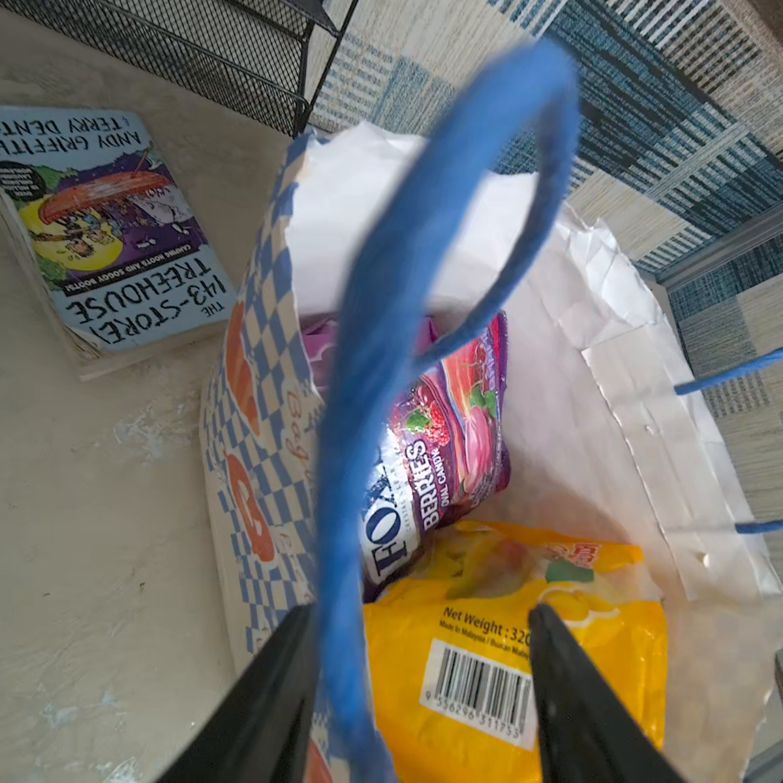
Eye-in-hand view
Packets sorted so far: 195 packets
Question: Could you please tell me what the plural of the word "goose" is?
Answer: The plural of "goose" is "geese".

Question: For this image, determine the depth of the purple berry packet seen at column 450, row 448.
Answer: 25.1 cm

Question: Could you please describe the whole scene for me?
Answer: An open paper bag with a blue checked pattern and blue cord handles stands on a pale surface, with a purple packet and a yellow packet inside. A paperback book lies to the left, and a black mesh rack and a patterned blue and cream surface are visible at the top. Two dark gripper fingers reach in from the bottom edge.

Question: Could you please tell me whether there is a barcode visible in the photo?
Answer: Yes, there is a barcode visible in the photo.

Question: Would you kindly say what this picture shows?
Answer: It shows a view down into an open paper bag with blue handles, holding colourful candy packets, with a book lying beside it.

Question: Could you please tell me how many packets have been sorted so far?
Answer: 195 packets

